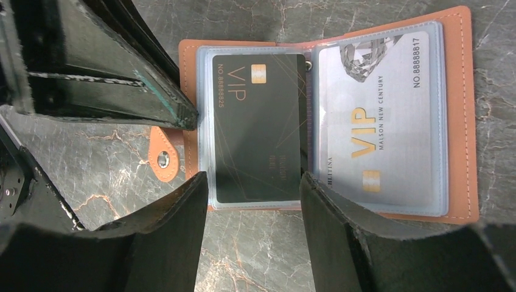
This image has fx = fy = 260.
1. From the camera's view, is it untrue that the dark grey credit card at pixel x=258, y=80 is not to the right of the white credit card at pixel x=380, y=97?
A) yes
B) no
B)
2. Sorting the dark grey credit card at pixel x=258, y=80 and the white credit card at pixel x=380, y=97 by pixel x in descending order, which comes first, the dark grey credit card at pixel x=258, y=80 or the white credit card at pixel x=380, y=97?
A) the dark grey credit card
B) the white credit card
B)
